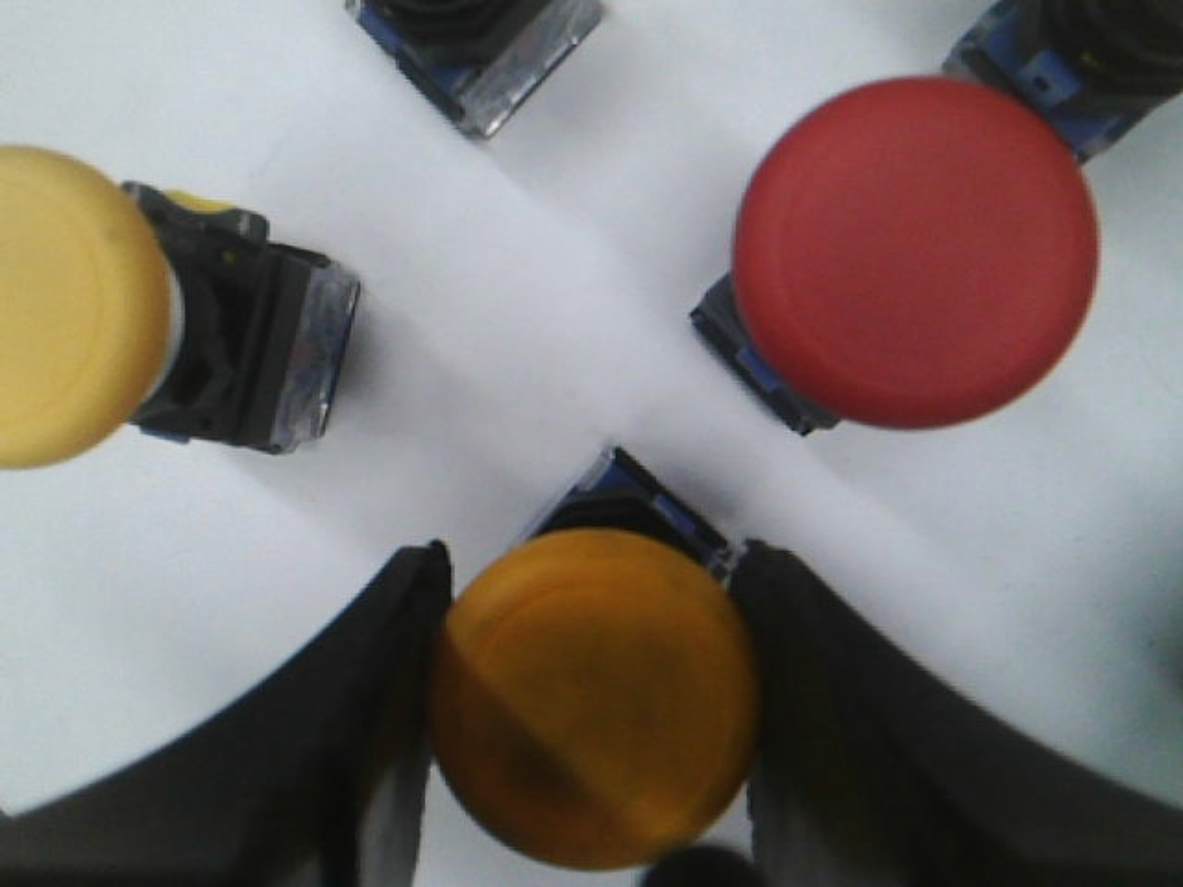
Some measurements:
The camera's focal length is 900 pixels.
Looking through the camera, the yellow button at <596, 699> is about 0.101 m away.
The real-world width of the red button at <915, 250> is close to 0.038 m.
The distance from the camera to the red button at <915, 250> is 0.097 m.
